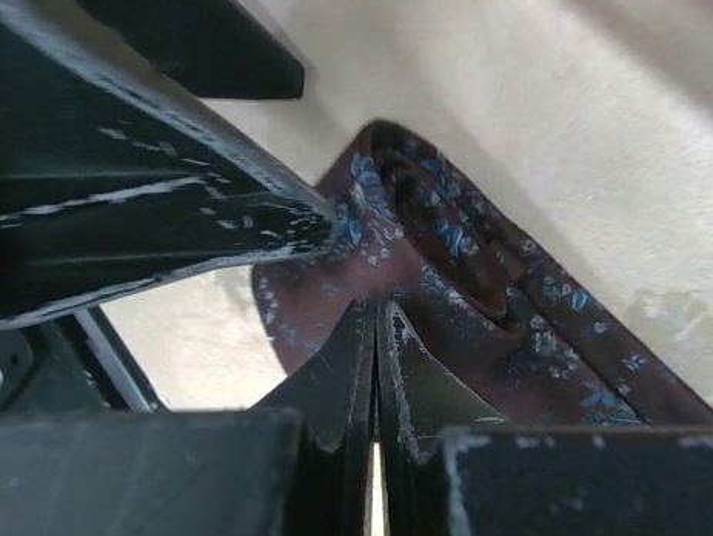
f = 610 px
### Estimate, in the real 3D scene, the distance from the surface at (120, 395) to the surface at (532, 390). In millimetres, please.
210

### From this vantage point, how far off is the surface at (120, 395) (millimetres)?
298

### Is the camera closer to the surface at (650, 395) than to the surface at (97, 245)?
No

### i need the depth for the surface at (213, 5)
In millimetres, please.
180

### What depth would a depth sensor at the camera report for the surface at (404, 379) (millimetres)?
95

